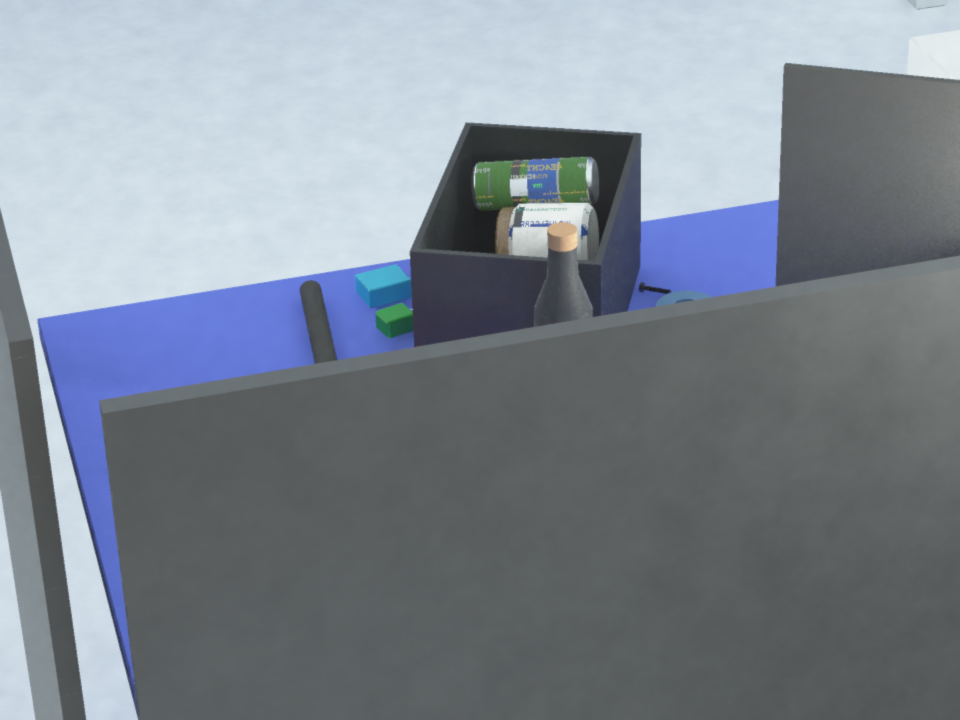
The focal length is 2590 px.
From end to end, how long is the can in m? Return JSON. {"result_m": 0.14}
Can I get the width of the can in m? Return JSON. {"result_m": 0.05}
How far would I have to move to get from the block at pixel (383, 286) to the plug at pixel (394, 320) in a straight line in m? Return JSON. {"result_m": 0.07}
